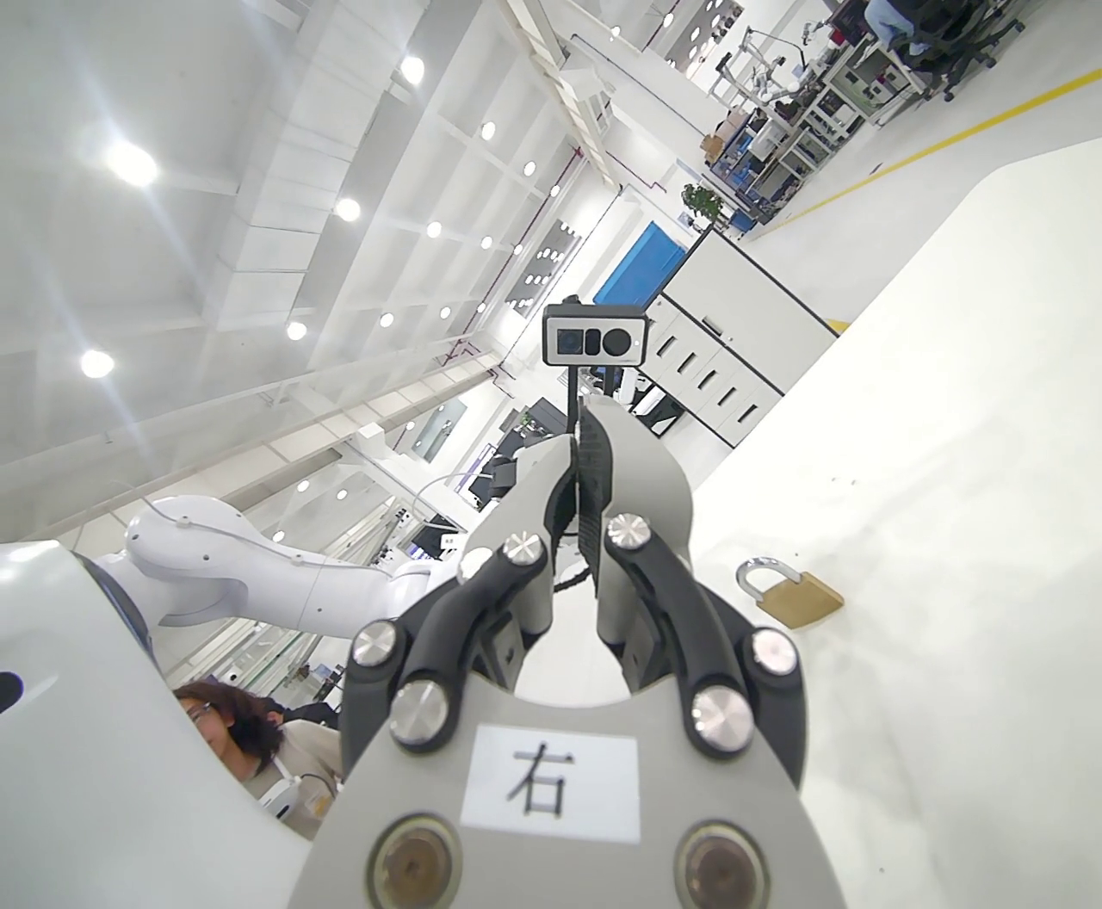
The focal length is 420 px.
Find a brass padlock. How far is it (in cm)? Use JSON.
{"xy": [797, 601], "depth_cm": 26.5}
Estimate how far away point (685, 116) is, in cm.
432.3
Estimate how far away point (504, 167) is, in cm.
500.3
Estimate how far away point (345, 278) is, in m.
3.886
